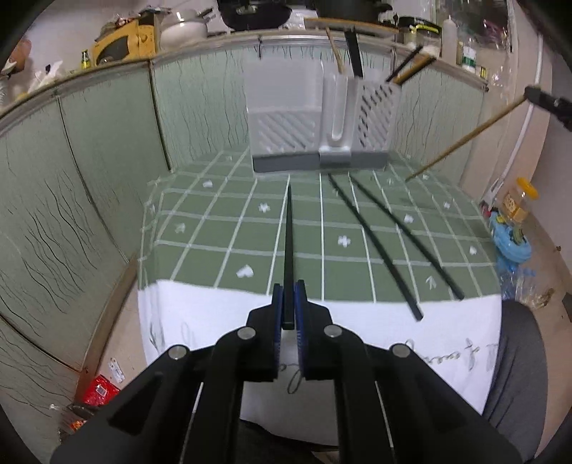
Where along the depth axis is the white towel at pixel (200, 314), counting from the camera, in centimeters? Number only.
16.9

In terms of distance to the camera, which is greater: point (315, 402) or point (456, 280)?
point (456, 280)

Of the two, point (242, 158) and point (347, 103), which is closest to the camera?
point (347, 103)

Point (360, 278) or point (207, 160): which one is nearer the camera?
point (360, 278)

How far from the camera would you say point (213, 77) is, in centimeters? Number only.
59.3

